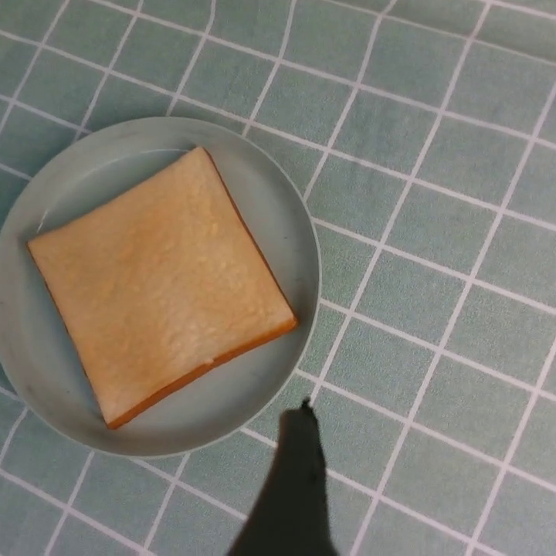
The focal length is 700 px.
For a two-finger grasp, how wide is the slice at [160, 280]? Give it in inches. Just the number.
4
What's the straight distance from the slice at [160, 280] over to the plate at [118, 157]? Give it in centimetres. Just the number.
9
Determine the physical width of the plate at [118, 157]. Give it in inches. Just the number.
8
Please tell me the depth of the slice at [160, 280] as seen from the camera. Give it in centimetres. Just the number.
38
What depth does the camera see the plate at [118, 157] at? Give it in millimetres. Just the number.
422
